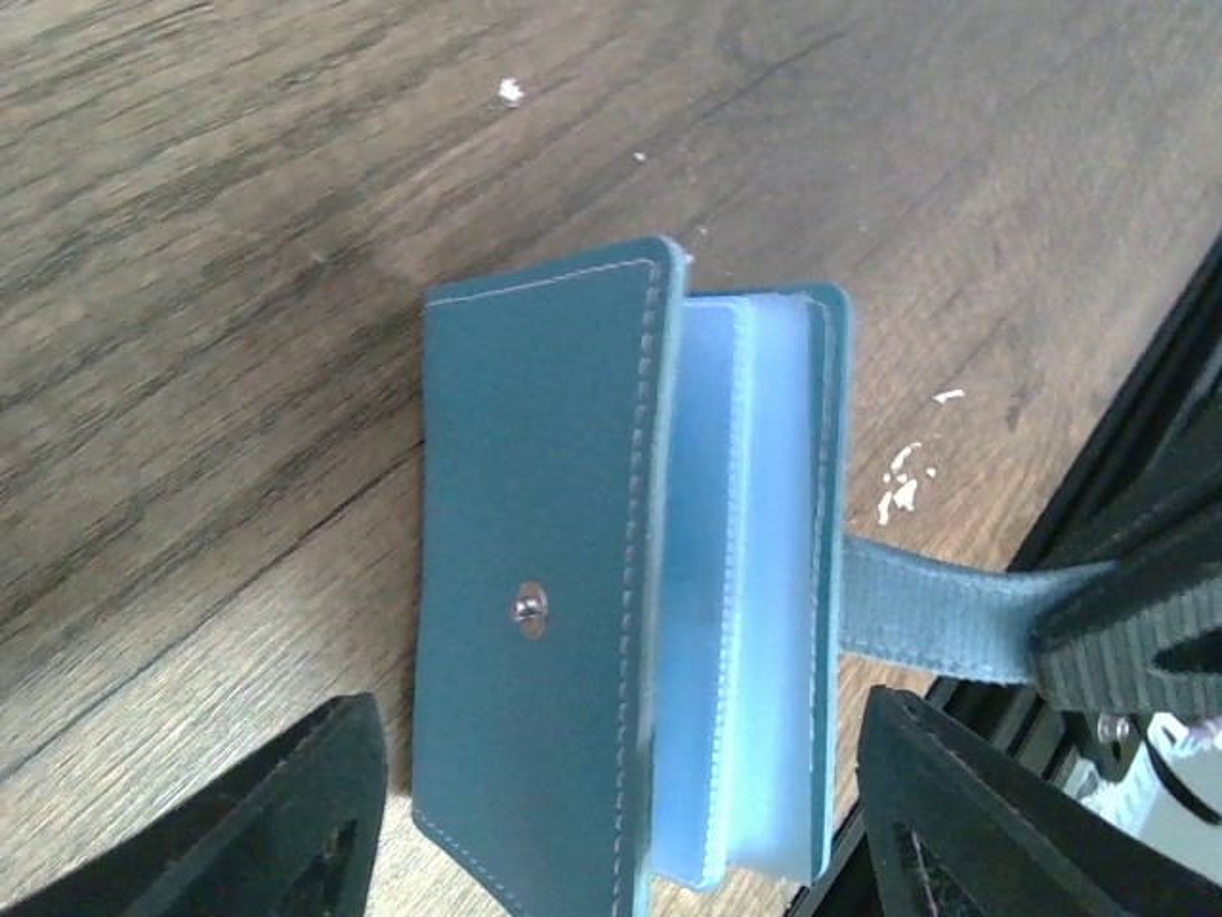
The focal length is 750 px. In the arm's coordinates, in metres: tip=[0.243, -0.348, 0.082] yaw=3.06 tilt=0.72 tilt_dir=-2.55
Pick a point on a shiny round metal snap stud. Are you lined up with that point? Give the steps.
Shiny round metal snap stud: pixel (527, 612)
Where the gripper would land if lowered vertically: (579, 713)
Gap right in the picture: about 0.000 m
Gap up in the picture: about 0.011 m
Picture right, in the arm's axes = (cos(yaw), sin(yaw)) = (cos(3.06), sin(3.06)) = (-0.997, 0.082)
Picture up, in the arm's axes = (-sin(yaw), cos(yaw)) = (-0.082, -0.997)
Move = gap right * picture right + gap up * picture up = 0.000 * (-0.997, 0.082) + 0.011 * (-0.082, -0.997) = (-0.001, -0.011) m
Target = tip + move = (0.243, -0.348) + (-0.001, -0.011) = (0.242, -0.359) m
Length of the move = sqrt((-0.001)^2 + (-0.011)^2) = 0.011 m
Lined up (within 0.02 m)? 0.011 < 0.02, so yes
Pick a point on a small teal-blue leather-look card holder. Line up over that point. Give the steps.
Small teal-blue leather-look card holder: pixel (634, 434)
Where the gripper would land if lowered vertically: (579, 713)
Gap right in the picture: about 0.004 m
Gap up in the picture: about 0.038 m
Picture right, in the arm's axes = (cos(yaw), sin(yaw)) = (cos(3.06), sin(3.06)) = (-0.997, 0.082)
Picture up, in the arm's axes = (-sin(yaw), cos(yaw)) = (-0.082, -0.997)
Move = gap right * picture right + gap up * picture up = 0.004 * (-0.997, 0.082) + 0.038 * (-0.082, -0.997) = (-0.007, -0.038) m
Target = tip + move = (0.243, -0.348) + (-0.007, -0.038) = (0.236, -0.386) m
Length of the move = sqrt((-0.007)^2 + (-0.038)^2) = 0.039 m
Lined up to begin with (within 0.02 m)? 0.039 >= 0.02, so no
